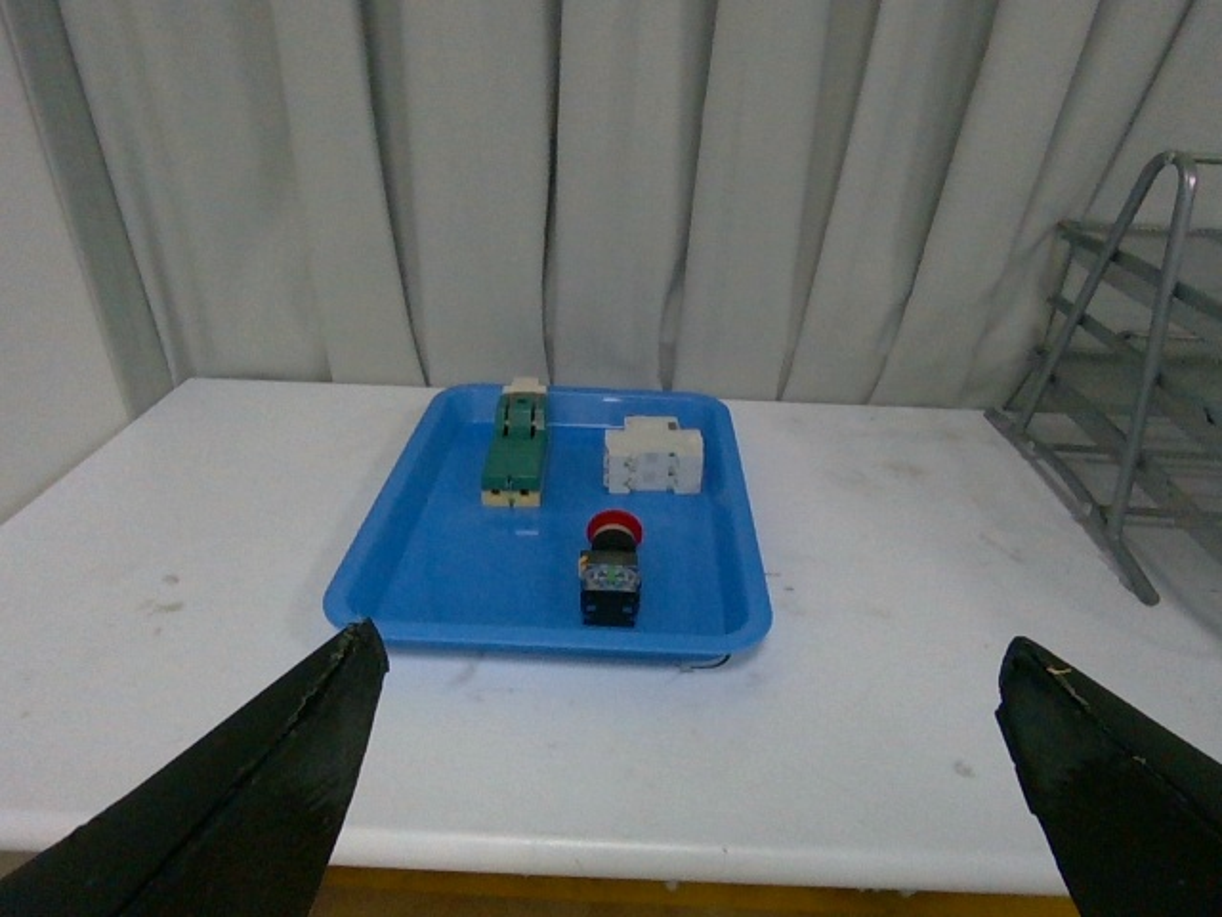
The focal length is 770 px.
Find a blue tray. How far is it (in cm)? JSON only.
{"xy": [451, 572], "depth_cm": 51.7}
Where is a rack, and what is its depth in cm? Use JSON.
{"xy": [1148, 362], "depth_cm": 52.1}
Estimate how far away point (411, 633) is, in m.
0.432
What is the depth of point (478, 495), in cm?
59.6
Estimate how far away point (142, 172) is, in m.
0.631
